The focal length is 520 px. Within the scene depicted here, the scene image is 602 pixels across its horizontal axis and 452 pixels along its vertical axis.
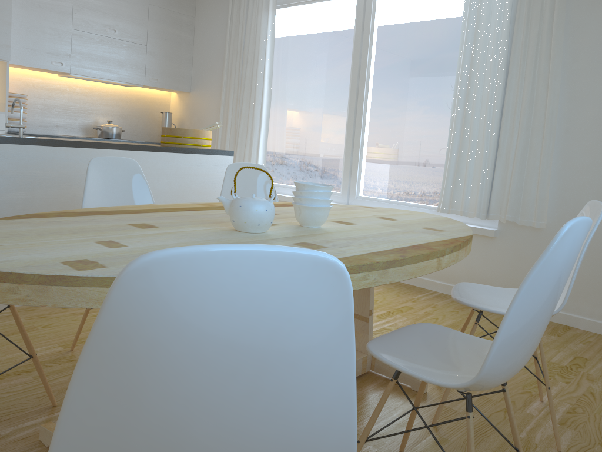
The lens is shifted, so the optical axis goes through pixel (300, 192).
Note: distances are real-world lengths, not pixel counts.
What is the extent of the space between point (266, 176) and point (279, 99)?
2.25 metres

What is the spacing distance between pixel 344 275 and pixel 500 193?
326 centimetres

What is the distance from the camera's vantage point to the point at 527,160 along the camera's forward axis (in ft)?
11.4

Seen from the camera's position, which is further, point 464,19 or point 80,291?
point 464,19

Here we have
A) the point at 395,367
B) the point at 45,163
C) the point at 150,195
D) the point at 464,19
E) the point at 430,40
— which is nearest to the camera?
the point at 395,367

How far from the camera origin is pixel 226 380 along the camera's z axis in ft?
1.96

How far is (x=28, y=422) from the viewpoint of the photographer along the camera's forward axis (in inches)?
70.6

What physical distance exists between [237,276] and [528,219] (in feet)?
10.8

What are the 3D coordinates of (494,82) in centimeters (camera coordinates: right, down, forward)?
(134, -77, 360)

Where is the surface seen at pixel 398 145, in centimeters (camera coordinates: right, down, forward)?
(81, -40, 431)

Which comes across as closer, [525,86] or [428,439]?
[428,439]

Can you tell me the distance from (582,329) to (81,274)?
10.7 ft

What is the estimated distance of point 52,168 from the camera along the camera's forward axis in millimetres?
2986

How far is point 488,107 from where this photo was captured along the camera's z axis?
360 centimetres

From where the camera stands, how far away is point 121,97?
5812mm

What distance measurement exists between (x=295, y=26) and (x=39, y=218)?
3892 mm

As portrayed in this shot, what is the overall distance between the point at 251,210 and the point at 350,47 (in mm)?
3332

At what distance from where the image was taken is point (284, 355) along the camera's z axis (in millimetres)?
615

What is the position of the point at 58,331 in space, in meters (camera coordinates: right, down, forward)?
(-1.22, 0.70, 2.62)

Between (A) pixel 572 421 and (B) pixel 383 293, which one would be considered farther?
(B) pixel 383 293

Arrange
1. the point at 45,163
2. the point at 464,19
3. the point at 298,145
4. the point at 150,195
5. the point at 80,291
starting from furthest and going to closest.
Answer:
the point at 298,145
the point at 464,19
the point at 45,163
the point at 150,195
the point at 80,291

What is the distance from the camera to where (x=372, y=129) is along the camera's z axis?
4.48 m

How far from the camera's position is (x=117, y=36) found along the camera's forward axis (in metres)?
5.28
